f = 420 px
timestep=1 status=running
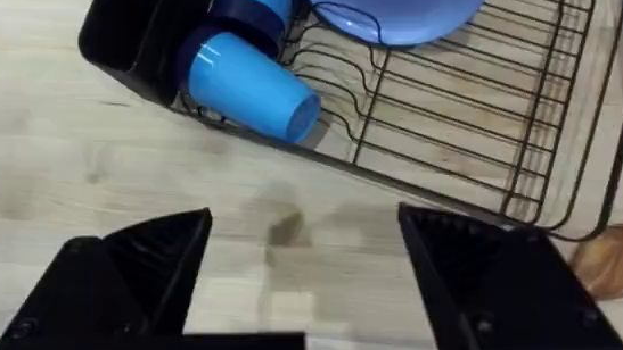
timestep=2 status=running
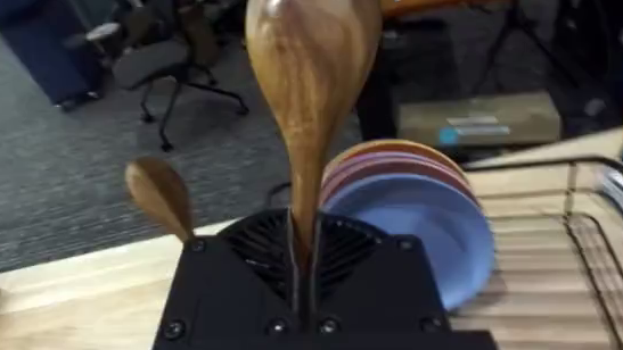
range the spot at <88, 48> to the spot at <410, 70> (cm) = 257
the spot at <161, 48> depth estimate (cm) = 226
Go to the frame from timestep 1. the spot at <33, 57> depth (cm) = 47
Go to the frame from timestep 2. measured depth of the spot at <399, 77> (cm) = 245
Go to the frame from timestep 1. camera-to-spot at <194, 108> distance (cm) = 46
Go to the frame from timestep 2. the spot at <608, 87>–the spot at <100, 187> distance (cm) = 257
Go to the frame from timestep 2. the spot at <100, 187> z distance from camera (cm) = 225
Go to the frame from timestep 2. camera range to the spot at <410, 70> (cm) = 248
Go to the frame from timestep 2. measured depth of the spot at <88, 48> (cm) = 332
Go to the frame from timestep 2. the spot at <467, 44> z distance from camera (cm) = 255
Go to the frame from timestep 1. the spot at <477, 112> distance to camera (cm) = 46
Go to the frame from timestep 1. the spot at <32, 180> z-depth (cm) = 45
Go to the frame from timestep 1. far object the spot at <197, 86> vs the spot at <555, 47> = spot at <555, 47>
